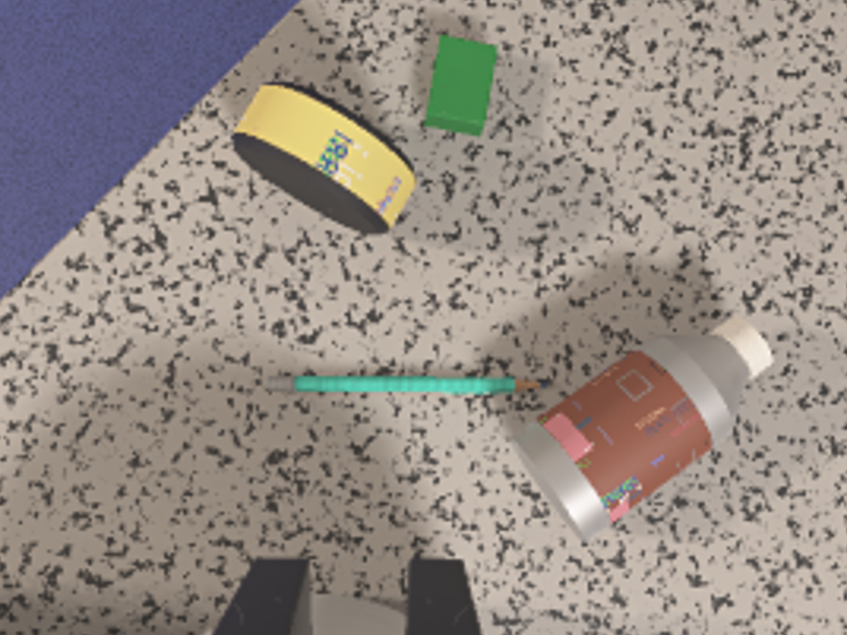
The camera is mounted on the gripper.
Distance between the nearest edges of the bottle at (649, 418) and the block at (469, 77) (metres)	0.14 metres
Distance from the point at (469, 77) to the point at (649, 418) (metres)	0.19 metres
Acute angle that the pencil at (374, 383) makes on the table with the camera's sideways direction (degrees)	0°
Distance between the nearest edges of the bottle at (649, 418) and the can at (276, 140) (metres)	0.12 metres
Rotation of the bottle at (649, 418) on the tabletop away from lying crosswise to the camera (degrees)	35°
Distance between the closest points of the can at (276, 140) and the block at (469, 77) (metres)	0.03 metres
